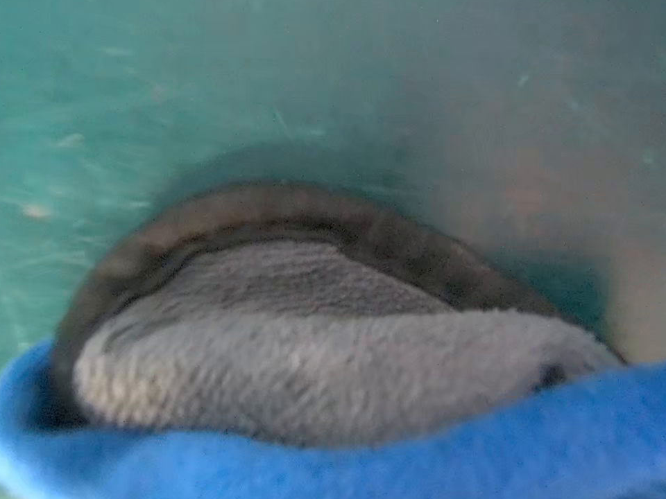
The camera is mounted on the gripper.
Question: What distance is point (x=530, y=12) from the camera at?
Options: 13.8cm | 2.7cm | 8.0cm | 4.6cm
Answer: 8.0cm

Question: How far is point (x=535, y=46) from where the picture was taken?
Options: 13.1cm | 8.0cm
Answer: 8.0cm

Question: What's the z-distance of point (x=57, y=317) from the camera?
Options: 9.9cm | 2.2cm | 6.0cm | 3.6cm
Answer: 9.9cm

